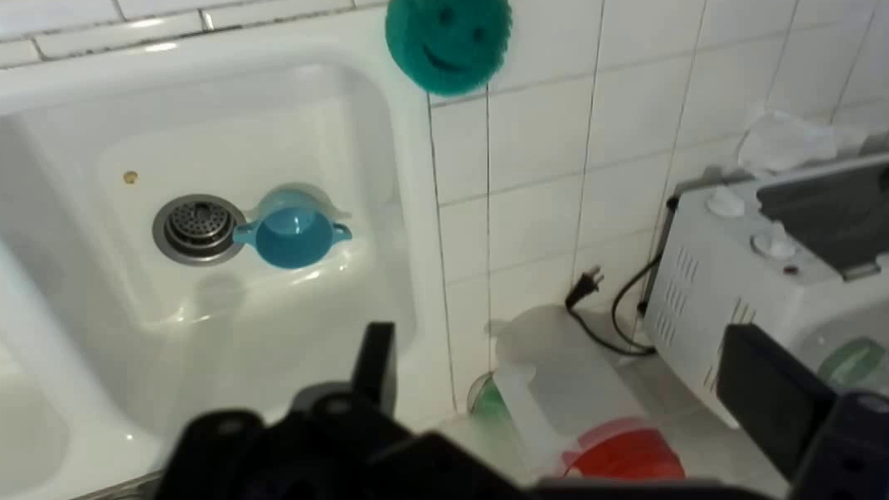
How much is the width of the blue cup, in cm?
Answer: 9.9 cm.
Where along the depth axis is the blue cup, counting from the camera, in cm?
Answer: 77.8 cm.
